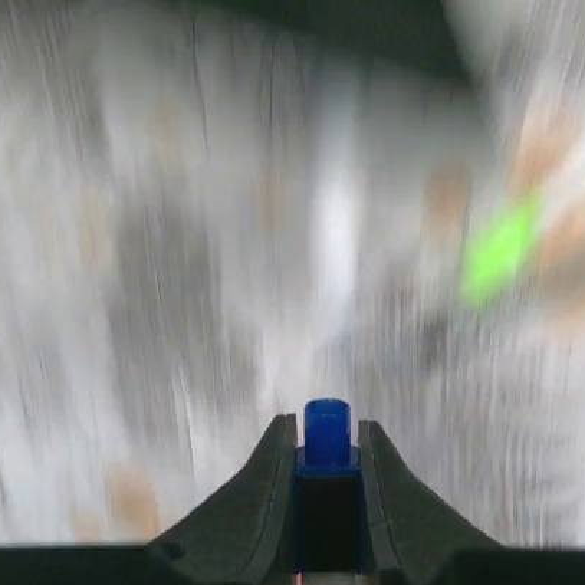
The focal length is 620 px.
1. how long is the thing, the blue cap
Around 1.3cm.
